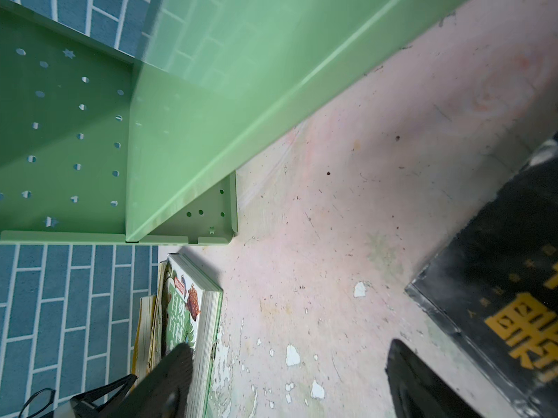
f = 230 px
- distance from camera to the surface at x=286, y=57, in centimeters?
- About 6.3 cm from the camera.
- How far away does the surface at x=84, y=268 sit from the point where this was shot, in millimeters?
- That's 560 mm.
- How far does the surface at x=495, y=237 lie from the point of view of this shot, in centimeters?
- Its depth is about 10.7 cm.
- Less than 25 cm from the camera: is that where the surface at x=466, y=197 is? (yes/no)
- yes
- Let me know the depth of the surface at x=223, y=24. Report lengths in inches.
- Maybe 3.7 in.
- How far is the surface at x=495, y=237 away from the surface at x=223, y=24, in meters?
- Approximately 0.146 m.
